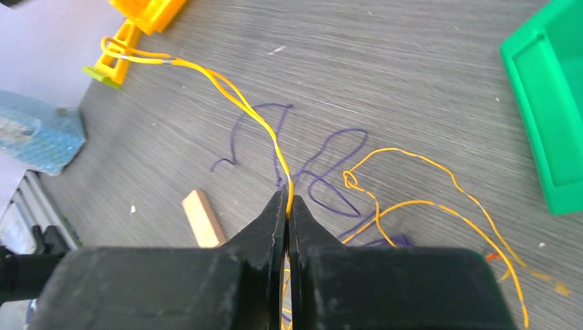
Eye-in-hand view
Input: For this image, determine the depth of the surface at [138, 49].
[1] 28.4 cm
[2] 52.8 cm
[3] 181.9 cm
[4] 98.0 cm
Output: 2
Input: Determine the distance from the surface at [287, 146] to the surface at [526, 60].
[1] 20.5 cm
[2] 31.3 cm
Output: 1
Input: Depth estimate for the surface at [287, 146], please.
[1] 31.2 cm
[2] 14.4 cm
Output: 1
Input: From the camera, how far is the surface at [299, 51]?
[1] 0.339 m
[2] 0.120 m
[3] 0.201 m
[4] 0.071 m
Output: 1
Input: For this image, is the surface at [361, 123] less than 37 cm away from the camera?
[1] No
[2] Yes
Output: 2
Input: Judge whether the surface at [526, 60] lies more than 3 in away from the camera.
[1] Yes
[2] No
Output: 1
